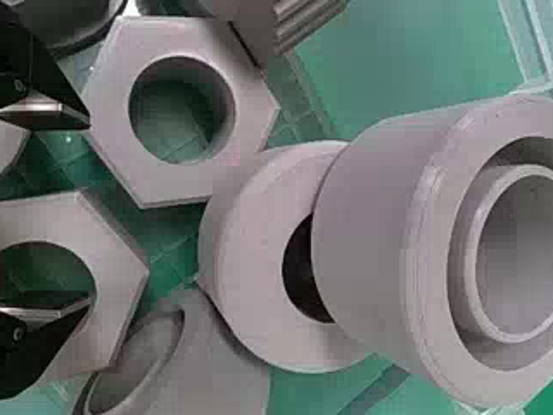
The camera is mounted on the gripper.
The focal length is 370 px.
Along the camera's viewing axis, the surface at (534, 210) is 13.5 cm out.
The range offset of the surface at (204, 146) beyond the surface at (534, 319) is 10.7 cm.
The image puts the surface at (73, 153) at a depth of 20.6 cm.
